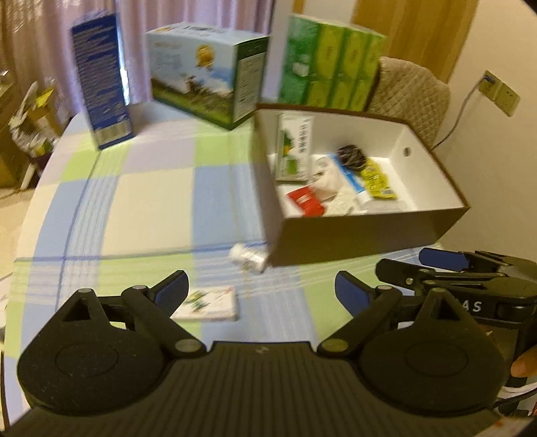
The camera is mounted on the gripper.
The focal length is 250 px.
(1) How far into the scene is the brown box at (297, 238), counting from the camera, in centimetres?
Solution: 29 cm
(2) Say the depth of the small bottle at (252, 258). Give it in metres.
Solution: 0.33 m
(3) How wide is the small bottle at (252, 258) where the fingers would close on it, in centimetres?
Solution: 3 cm
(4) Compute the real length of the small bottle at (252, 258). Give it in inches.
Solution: 2 in
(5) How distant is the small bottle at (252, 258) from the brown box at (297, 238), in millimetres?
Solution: 73 mm
